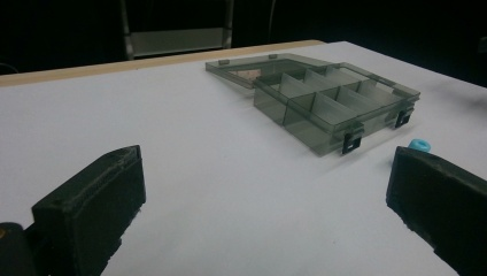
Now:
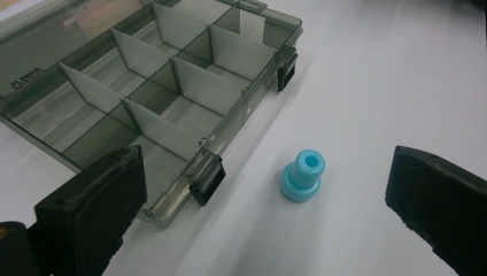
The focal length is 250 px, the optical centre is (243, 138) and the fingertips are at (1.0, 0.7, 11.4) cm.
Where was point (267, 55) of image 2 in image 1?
[395, 101]
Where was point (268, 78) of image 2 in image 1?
[393, 113]
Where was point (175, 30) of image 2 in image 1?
[338, 78]
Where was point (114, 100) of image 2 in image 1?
[310, 91]
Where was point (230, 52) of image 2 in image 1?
[371, 93]
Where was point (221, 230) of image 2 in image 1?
[351, 170]
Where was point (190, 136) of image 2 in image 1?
[352, 111]
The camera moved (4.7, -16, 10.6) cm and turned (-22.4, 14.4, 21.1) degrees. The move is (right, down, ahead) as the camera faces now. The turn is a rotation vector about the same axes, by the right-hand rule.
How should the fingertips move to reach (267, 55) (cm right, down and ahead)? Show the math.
Same point in image 1: (395, 101)
Lens distortion: small
Without the rotation = (395, 101) rotated by (22.4, -14.4, -21.1) degrees = (296, -47)
Shift in y = -47 - 55 = -102 px
Pixels from centre = -47 - 138 = -185 px
Depth = (focal length * move down - pixels from centre * move ahead) / shift = (250 * (-16) - (-185) * 10.6) / (-102) = (-4000 - (-1961)) / (-102) = -2039 / (-102) = 20.0 cm
Right of the camera = (x - centre x) * depth / focal length = (267 - 243) * 20.0 / 250 = 1.9 cm
Down from the camera = (y - centre y) * depth / focal length = (55 - 138) * 20.0 / 250 = -6.6 cm
Offset = (right, down, depth) - fingertips = (1.9, -6.6, 20.0) - (1.0, 0.7, 11.4) = (0.9, -7.3, 8.6) cm
Between the fingers? no
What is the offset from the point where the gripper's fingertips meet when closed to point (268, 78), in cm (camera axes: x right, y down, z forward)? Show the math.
Same point in image 1: (393, 113)
Lens distortion: small
Without the rotation = (393, 113) rotated by (22.4, -14.4, -21.1) degrees = (297, -31)
Shift in y = -31 - 78 = -109 px
Pixels from centre = -31 - 138 = -169 px
Depth = (focal length * move down - pixels from centre * move ahead) / shift = (250 * (-16) - (-169) * 10.6) / (-109) = (-4000 - (-1791.4)) / (-109) = -2208.6 / (-109) = 20.3 cm
Right of the camera = (x - centre x) * depth / focal length = (268 - 243) * 20.3 / 250 = 2.0 cm
Down from the camera = (y - centre y) * depth / focal length = (78 - 138) * 20.3 / 250 = -4.9 cm
Offset = (right, down, depth) - fingertips = (2.0, -4.9, 20.3) - (1.0, 0.7, 11.4) = (1.0, -5.6, 8.9) cm
Between the fingers? no
